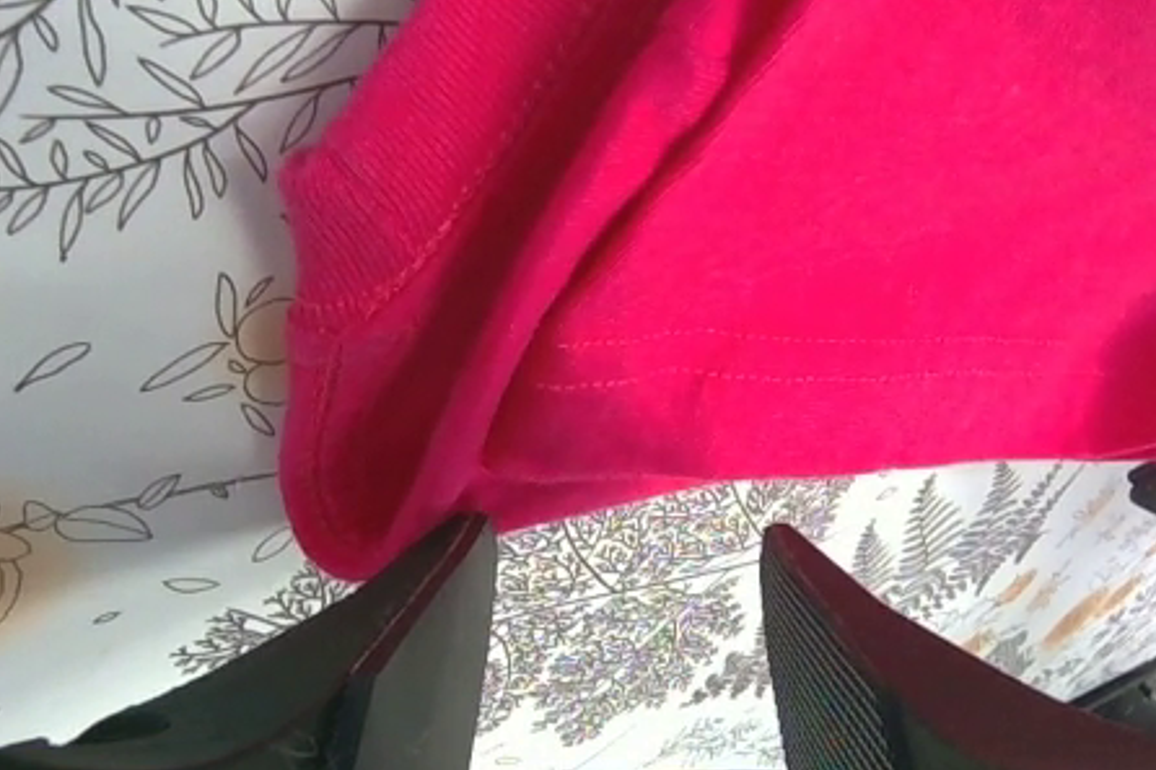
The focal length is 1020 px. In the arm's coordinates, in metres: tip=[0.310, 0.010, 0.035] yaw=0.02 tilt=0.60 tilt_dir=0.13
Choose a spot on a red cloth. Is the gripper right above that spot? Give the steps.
Red cloth: at (812, 128)
Where the gripper would land: (575, 486)
Offset right in the picture ≈ 0.034 m
Offset up in the picture ≈ 0.052 m
Picture right, in the arm's axes = (cos(yaw), sin(yaw)) = (cos(0.02), sin(0.02)) = (1.000, 0.020)
Picture up, in the arm's axes = (-sin(yaw), cos(yaw)) = (-0.020, 1.000)
Move = offset right × picture right + offset up × picture up = 0.034 × (1.000, 0.020) + 0.052 × (-0.020, 1.000) = (0.033, 0.053) m
Goal = tip + move = (0.310, 0.010) + (0.033, 0.053) = (0.343, 0.063) m
Distance to move = √(0.033² + 0.053²) = 0.062 m
Lined up (within 0.02 m)? 0.062 ≥ 0.02, so no
